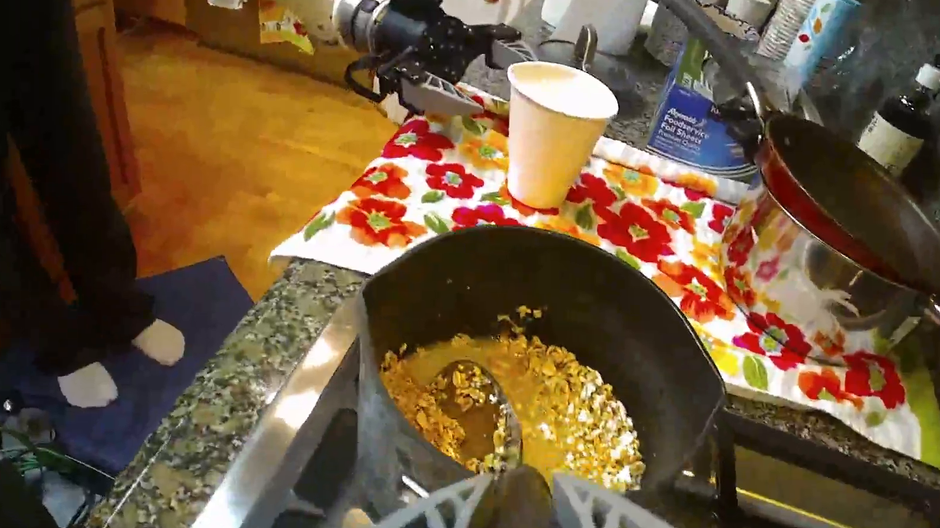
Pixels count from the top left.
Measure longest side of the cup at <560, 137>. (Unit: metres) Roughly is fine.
Best guess, 0.12 m.

